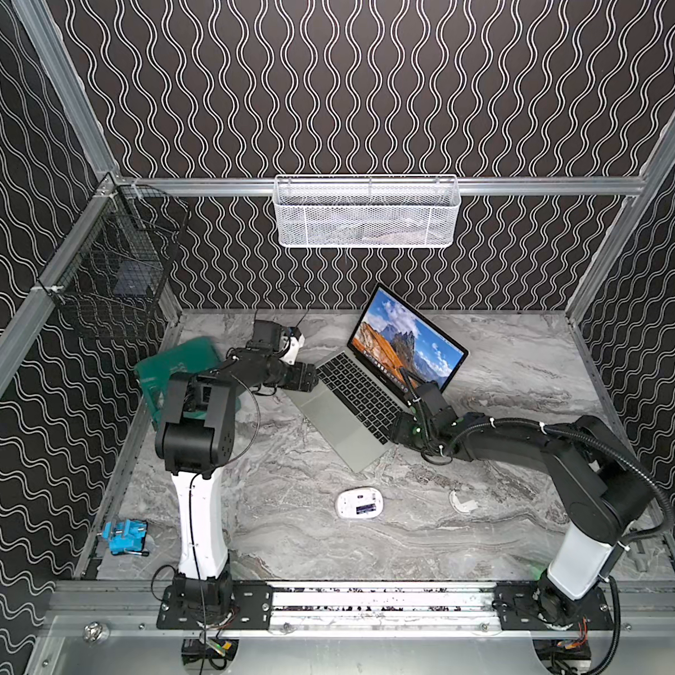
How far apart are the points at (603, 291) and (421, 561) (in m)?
0.860
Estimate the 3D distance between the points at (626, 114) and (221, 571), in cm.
115.1
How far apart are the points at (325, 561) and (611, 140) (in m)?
1.048
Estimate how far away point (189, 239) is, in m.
1.084
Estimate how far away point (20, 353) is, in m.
0.650
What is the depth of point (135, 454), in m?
0.971
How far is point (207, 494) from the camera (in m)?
0.601
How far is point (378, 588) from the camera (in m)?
0.788
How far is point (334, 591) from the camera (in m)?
0.787
